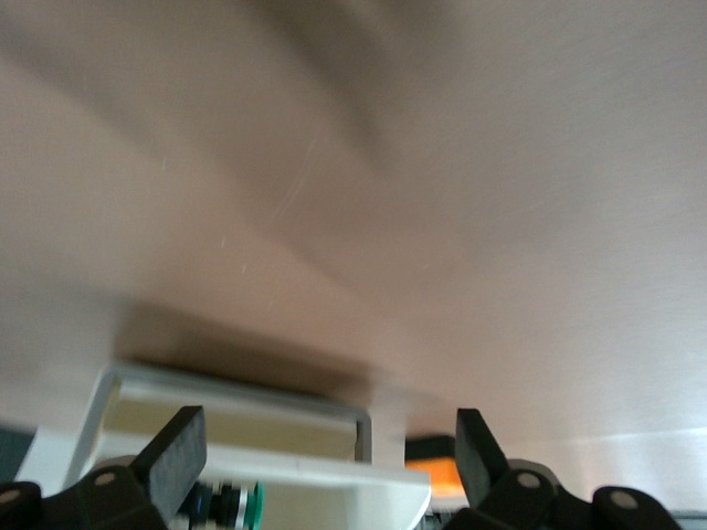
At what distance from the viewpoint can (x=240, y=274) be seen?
26.4 centimetres

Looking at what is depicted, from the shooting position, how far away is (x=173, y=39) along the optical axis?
0.142 m

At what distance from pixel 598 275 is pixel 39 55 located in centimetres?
27.7

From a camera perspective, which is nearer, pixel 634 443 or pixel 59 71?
pixel 59 71

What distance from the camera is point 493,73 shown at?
5.71 inches

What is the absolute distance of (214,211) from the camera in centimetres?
21.5

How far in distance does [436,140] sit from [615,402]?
391mm

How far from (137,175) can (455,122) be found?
0.144 metres

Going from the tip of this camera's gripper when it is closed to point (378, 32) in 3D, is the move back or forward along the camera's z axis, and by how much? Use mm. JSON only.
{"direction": "back", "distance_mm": 28}

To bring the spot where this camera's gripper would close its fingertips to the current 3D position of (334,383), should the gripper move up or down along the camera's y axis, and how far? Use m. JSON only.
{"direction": "down", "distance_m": 0.052}

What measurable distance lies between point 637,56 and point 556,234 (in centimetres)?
9.3

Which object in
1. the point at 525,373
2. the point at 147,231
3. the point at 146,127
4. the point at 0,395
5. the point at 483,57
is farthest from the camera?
the point at 0,395

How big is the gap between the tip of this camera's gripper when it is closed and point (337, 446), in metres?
0.346

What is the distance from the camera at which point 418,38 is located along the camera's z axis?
137 mm

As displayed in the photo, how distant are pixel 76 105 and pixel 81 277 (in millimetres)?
151

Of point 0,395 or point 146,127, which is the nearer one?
point 146,127

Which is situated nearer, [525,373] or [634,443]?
[525,373]

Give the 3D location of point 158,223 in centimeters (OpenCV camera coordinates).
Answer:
(-10.5, -2.4, 22.6)

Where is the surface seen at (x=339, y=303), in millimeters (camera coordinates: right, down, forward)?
(-12, 22, 287)

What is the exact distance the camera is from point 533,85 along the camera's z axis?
0.485 feet

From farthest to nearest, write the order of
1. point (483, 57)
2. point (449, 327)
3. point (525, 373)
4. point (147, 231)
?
point (525, 373) > point (449, 327) > point (147, 231) > point (483, 57)

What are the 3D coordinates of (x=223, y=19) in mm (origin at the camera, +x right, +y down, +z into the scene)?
(-43, -80, 136)

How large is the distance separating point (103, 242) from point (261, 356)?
17.4 cm

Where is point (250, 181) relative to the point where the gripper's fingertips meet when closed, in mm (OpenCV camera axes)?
(-39, -103, 32)

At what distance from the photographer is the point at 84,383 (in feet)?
1.566

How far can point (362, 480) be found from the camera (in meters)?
0.339

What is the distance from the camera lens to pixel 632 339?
1.004 ft
